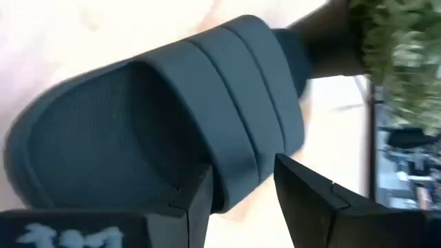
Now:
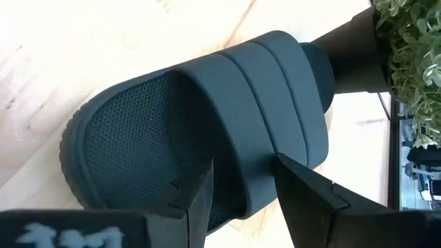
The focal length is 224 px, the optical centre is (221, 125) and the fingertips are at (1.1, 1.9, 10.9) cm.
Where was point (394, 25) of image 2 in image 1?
[367, 7]
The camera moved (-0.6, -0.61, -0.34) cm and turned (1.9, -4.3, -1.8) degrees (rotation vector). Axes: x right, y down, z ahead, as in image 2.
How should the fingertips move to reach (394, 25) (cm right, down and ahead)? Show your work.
Match in image 1: (367, 7)
Lens distortion: small
Corrected for the turn = (367, 7) rotated by (-1.9, 4.3, 1.8) degrees = (393, 15)
Disparity in y = 15 − 25 = -10 px
Pixels from centre = 15 − 125 = -110 px
Depth = (focal length × move down − pixels from centre × move ahead) ÷ disparity = (224 × (-0.61) − (-110) × (-0.34)) ÷ (-10) = (-136.64 − 37.4) ÷ (-10) = -174.04 ÷ (-10) = 17.4 cm
Right of the camera ≈ 13.6 cm
Down from the camera ≈ -7.9 cm
Offset = (right, down, depth) − fingertips = (13.6, -7.9, 17.4) − (1.1, 1.9, 10.9) = (12.5, -9.8, 6.5) cm
Between the fingers? no
